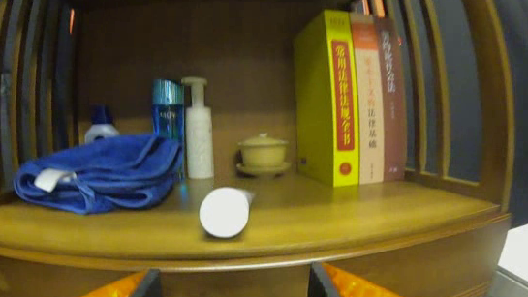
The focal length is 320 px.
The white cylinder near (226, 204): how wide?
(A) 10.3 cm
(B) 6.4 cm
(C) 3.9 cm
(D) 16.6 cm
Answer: C
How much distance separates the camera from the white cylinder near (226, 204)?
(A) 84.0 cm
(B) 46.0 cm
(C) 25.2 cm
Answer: C
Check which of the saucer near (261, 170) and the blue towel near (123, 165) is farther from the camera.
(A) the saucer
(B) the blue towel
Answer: A
